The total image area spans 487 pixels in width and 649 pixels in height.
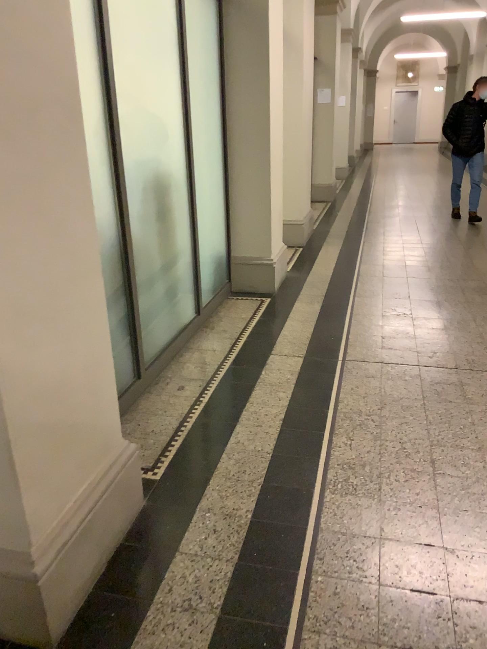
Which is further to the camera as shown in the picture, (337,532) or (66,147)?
(337,532)

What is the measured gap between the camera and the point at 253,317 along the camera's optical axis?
391 cm

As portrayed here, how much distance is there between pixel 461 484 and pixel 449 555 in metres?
0.38

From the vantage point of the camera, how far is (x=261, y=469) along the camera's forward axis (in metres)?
2.18

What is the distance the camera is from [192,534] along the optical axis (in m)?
1.83

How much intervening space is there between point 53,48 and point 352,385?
2.11m

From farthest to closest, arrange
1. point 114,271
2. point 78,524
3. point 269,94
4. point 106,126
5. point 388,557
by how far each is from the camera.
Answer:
point 269,94, point 114,271, point 106,126, point 388,557, point 78,524

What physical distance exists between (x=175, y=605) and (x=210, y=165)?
316 cm

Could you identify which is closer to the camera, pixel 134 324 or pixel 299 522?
pixel 299 522

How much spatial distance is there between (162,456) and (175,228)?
57.1 inches

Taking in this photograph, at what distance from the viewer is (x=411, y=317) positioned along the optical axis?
3.79 metres

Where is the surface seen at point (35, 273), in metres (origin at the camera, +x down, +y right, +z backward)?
(-0.11, -0.51, -1.34)

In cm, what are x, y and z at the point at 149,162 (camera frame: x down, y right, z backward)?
(-80, -48, -277)

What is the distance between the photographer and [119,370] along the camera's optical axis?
2643 mm

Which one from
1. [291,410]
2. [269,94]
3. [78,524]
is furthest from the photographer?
[269,94]

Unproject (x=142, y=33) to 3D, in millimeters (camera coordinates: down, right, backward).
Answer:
(-1364, -481, -2590)

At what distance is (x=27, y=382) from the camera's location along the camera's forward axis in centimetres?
134

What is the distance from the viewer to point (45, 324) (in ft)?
4.58

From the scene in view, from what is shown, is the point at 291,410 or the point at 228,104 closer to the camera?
the point at 291,410

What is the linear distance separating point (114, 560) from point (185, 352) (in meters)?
1.66

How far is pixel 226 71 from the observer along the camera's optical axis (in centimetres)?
398

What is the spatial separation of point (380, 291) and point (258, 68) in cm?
194

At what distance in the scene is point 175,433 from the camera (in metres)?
2.43
